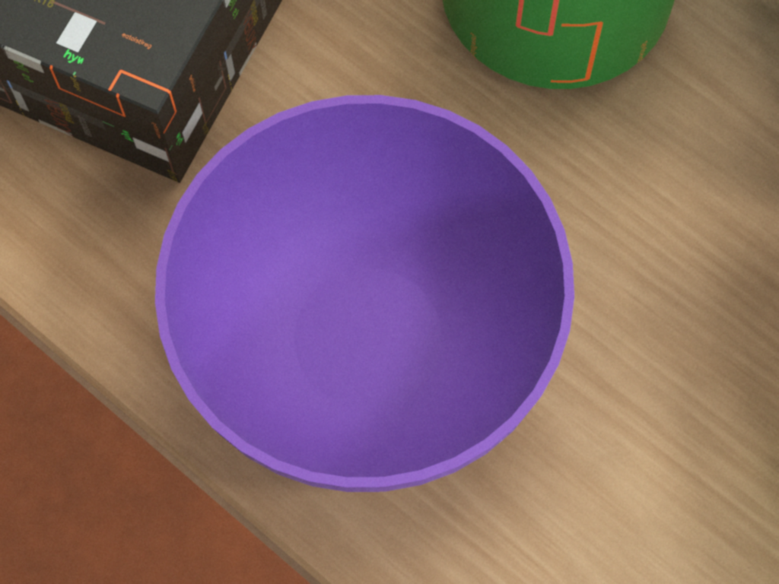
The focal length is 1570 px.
The depth of the bowl at pixel (x=364, y=293) is fifty-four centimetres.
Going straight from pixel (x=214, y=506) to the bowl at pixel (x=364, y=293) covers ninety-four centimetres.
Seen from the camera, of pixel (x=214, y=506) and pixel (x=539, y=193) the further one is pixel (x=214, y=506).
The z-distance from the camera to pixel (x=60, y=86) is fifty-three centimetres.
As the crow flies, pixel (x=754, y=338) to pixel (x=3, y=23) is twenty-eight centimetres.
From the look of it, pixel (x=3, y=23) is fifty-two centimetres from the camera.
Looking through the camera, pixel (x=322, y=203) is about fifty-four centimetres away.
Measured from the camera, pixel (x=754, y=338) is fifty-four centimetres away.
